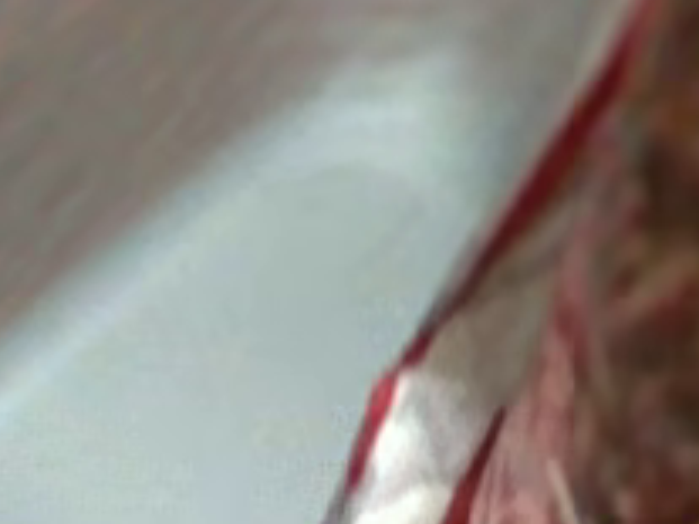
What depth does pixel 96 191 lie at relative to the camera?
33.9 centimetres

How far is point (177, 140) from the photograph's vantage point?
0.351 m

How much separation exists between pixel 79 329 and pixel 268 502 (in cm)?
8.1

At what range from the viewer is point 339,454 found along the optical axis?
35.9 cm

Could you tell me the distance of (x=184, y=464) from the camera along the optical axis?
35.9cm

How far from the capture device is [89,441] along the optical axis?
36.2 cm

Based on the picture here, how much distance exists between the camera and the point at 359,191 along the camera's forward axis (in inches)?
15.23

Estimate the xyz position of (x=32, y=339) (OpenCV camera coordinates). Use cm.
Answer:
(-9.5, 2.4, 36.6)

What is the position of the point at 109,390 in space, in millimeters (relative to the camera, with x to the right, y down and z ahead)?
(-72, 40, 367)

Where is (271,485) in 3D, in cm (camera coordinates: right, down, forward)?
(-2.2, 7.0, 35.7)

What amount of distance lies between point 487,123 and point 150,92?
0.114m

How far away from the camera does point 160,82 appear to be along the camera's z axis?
322 mm

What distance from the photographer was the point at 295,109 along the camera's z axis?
379mm

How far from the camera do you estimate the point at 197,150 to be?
36.3 centimetres

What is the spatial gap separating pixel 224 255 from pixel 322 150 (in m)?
0.049

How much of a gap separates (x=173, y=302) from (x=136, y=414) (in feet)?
0.123

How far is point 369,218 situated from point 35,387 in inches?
4.61
